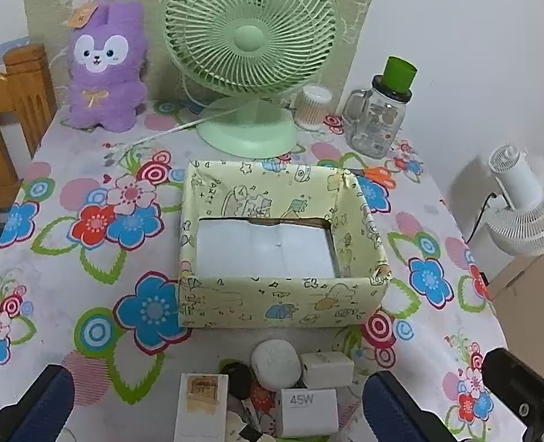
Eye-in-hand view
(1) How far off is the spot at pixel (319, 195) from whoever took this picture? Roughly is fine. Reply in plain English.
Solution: The spot at pixel (319, 195) sits about 0.43 meters away.
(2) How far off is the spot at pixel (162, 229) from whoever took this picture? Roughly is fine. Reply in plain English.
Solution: The spot at pixel (162, 229) sits about 0.42 meters away.
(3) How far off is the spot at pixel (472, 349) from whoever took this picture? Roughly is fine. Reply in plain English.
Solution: The spot at pixel (472, 349) sits about 0.41 meters away.
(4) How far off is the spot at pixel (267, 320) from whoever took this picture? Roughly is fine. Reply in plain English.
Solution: The spot at pixel (267, 320) sits about 0.34 meters away.
